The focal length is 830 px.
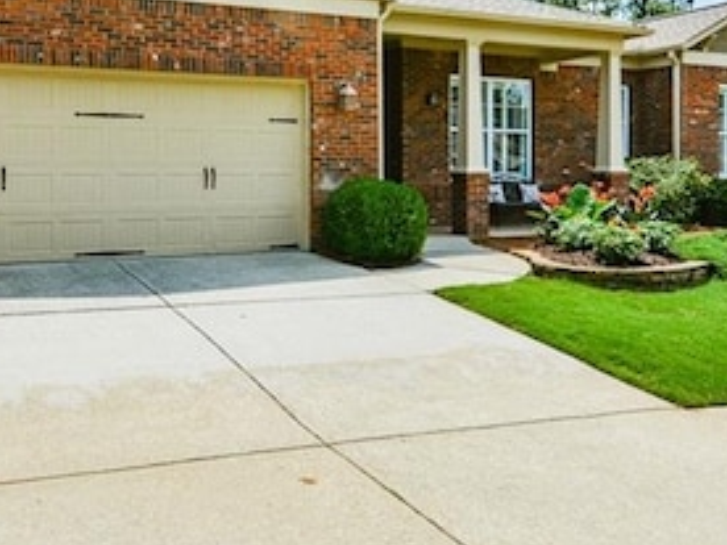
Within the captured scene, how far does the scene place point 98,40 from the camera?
9.23 m

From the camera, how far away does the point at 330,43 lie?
1084 centimetres

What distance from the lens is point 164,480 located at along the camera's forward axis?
4200 mm

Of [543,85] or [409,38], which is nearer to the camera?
[409,38]

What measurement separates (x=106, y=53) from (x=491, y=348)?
5.60 m

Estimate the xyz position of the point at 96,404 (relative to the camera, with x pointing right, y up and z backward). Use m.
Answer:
(-1.68, -0.81, -5.22)

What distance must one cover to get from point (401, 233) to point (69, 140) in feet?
13.5

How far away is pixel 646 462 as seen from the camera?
4877 mm

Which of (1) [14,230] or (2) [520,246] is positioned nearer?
(1) [14,230]

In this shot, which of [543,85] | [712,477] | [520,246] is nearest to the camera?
[712,477]

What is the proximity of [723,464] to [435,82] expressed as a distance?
1064 centimetres

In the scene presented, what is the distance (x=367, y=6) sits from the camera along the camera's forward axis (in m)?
11.1

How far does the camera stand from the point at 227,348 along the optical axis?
21.5 feet

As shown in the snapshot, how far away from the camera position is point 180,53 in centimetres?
976

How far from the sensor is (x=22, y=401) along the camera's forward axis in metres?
5.16

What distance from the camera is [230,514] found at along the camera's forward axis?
3848 millimetres

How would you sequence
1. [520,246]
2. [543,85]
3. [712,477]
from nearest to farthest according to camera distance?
[712,477] → [520,246] → [543,85]

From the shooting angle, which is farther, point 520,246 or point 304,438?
point 520,246

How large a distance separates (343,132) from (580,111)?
712 centimetres

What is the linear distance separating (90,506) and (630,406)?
3.70 metres

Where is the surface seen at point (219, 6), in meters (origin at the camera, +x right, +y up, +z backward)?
(-1.81, 3.34, -9.98)

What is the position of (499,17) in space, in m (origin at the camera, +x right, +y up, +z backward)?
(2.05, 3.91, -12.42)

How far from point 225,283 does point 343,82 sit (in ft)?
11.7
